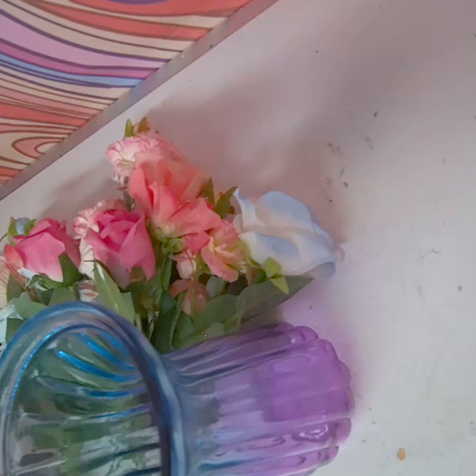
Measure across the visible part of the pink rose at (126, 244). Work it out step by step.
True size ≈ 4.2 cm
Opposite edges: (94, 256), (149, 237)
Apparent size = √((149 − 94)² + (256 − 237)²) = 58 px
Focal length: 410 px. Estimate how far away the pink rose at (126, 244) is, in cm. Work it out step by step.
Distance from the camera = focal length × true size / apparent size = 410 × 4.2 / 58 = 29.7 cm
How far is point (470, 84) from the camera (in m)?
0.288
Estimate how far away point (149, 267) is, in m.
0.309
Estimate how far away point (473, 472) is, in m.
0.265
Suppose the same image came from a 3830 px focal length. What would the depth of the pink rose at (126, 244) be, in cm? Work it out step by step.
Distance from the camera = focal length × true size / apparent size = 3830 × 4.2 / 58 = 277.3 cm
